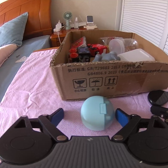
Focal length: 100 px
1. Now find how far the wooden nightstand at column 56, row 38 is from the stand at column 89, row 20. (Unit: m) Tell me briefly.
That's roughly 0.397 m.
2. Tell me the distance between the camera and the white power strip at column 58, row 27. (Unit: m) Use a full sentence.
The camera is 0.847 m from the white power strip at column 58, row 27.
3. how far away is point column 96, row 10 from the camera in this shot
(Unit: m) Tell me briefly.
Close to 0.921 m.
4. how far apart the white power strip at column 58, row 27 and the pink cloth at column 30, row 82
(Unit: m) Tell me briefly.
I get 0.862 m.
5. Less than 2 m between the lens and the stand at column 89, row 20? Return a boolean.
True
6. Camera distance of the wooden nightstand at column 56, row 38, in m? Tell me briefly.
It's roughly 0.762 m from the lens.
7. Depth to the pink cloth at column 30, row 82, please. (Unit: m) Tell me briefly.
0.219 m, roughly.
